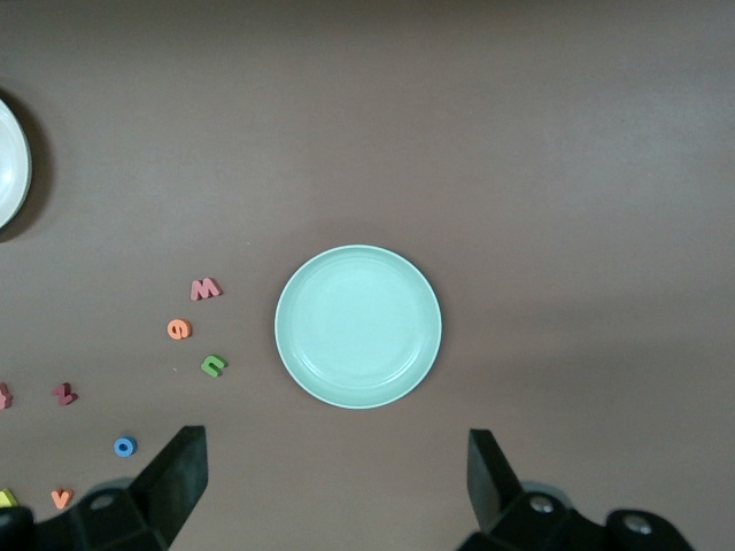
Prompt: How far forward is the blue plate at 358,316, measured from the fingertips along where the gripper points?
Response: 38.3 cm.

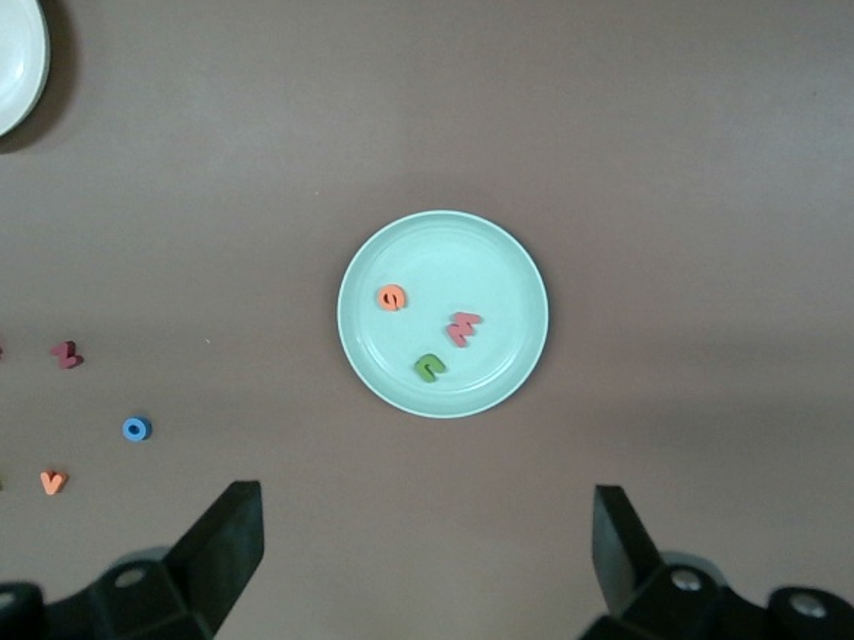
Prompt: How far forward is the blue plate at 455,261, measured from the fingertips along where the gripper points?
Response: 38.6 cm.

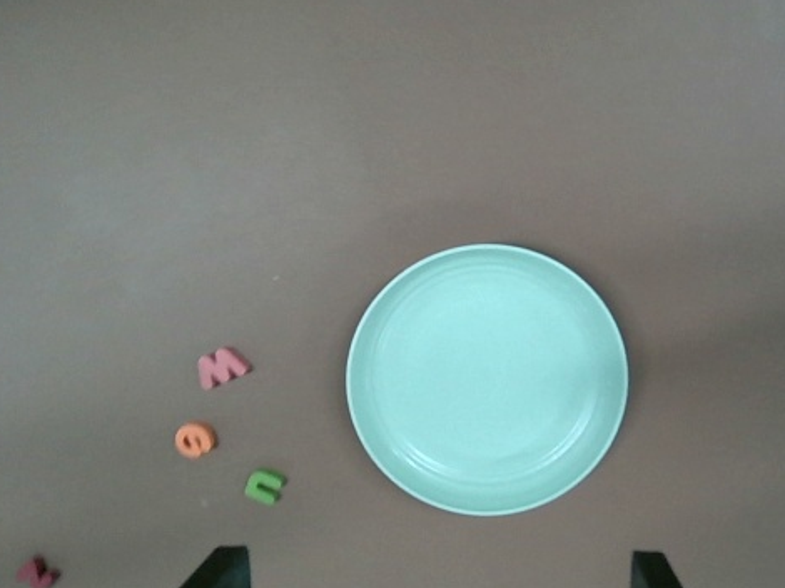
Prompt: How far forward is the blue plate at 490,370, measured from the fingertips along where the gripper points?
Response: 31.3 cm.

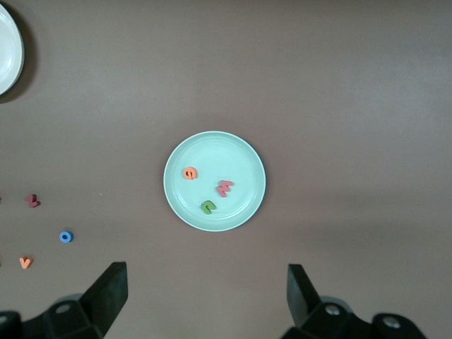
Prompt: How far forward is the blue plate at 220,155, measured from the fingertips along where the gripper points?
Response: 38.6 cm.

